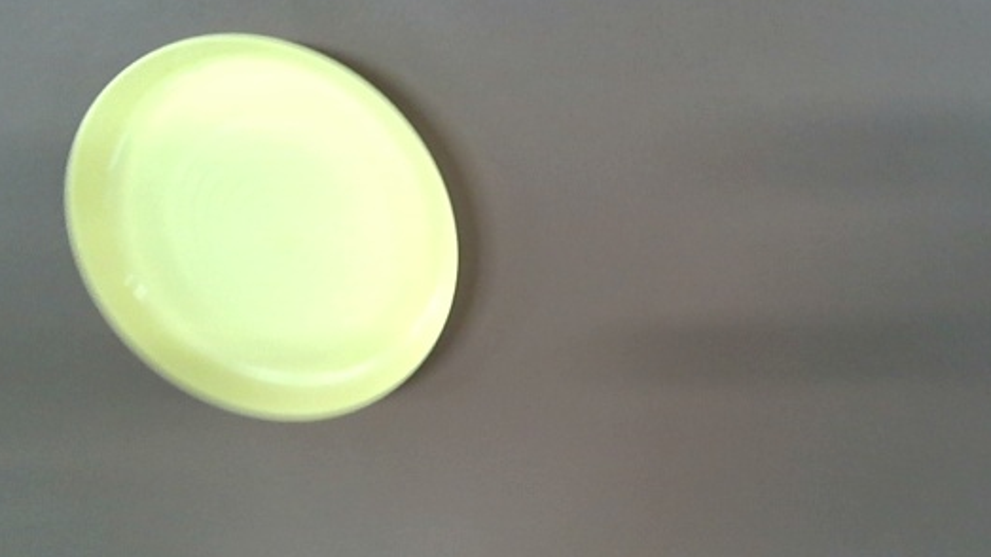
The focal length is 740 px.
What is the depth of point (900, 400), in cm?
39.1
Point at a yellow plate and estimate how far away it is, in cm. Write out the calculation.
Pixel: (260, 209)
Opposite edges: (115, 79), (410, 374)
Apparent size = √((410 - 115)² + (374 - 79)²) = 417 px
Real size ≈ 18.8 cm
Depth = focal length · real size / apparent size = 740 · 18.8 / 417 = 33.4 cm
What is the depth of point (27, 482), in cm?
43.0
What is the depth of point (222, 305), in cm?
37.9
